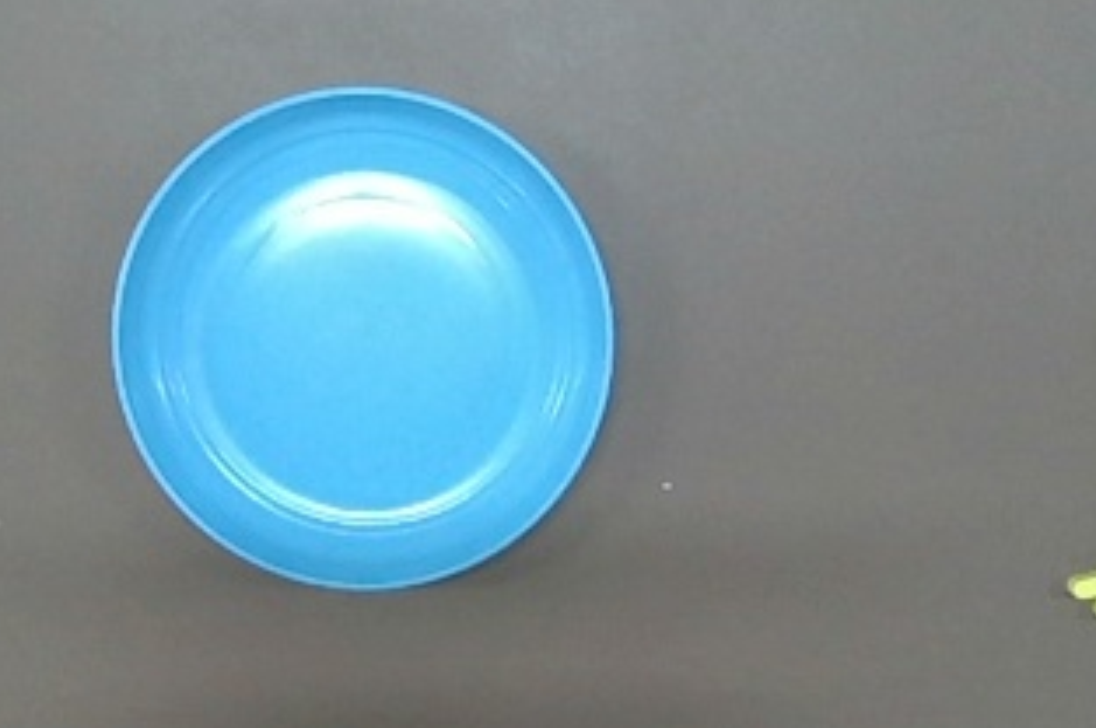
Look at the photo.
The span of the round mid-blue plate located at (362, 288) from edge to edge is 20 centimetres.
